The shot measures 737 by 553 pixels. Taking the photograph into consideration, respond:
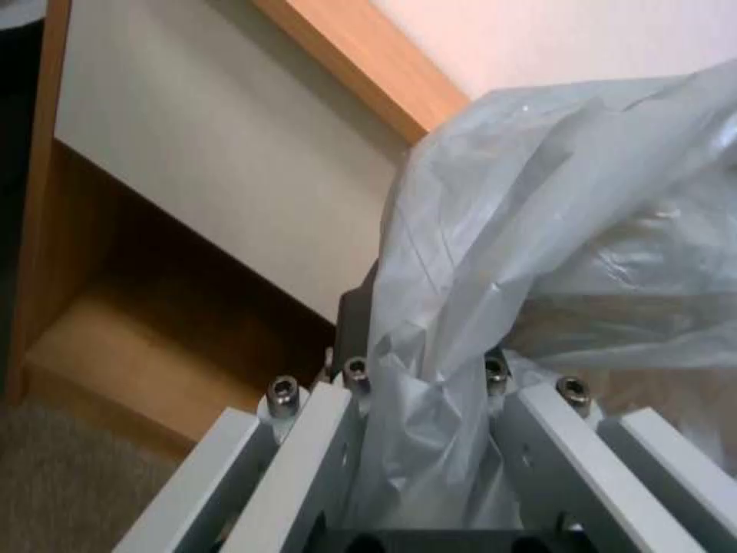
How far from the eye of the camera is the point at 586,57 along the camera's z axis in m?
0.55

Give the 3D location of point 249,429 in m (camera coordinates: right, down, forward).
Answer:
(-0.026, 0.026, 0.084)

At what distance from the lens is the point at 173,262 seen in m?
0.57

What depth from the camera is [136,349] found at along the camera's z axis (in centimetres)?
46.8

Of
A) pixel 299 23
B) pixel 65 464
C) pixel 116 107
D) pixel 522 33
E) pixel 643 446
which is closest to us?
pixel 643 446

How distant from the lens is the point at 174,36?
248 mm

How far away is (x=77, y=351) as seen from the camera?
16.76 inches

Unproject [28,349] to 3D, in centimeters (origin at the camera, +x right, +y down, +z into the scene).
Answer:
(-36.3, 5.8, 39.7)

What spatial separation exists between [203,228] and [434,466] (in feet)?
0.90

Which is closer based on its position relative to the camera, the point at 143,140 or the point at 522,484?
the point at 522,484

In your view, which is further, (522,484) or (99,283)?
(99,283)

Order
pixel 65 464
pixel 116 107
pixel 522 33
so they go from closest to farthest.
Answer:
1. pixel 116 107
2. pixel 65 464
3. pixel 522 33

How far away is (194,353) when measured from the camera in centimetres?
51.5

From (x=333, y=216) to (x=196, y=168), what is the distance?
10.8 cm

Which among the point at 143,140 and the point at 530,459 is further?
the point at 143,140

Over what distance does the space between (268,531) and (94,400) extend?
0.47 m

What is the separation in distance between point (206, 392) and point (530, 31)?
588mm

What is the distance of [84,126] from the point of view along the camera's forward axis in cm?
27.7

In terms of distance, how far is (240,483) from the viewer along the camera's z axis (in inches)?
3.05

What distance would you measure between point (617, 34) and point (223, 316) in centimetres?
66.0

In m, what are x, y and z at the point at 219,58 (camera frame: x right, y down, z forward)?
(-0.101, -0.111, 0.253)

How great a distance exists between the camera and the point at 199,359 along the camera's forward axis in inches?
20.24

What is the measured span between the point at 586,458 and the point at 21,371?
1.741 feet
